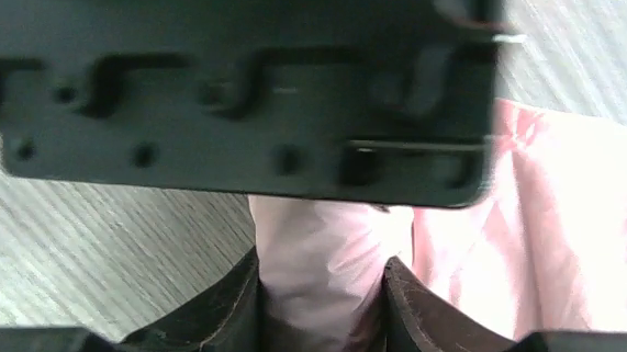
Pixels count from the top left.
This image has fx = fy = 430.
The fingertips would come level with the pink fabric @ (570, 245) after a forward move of 3.3 cm.
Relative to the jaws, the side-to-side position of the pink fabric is 11.2 cm to the right.
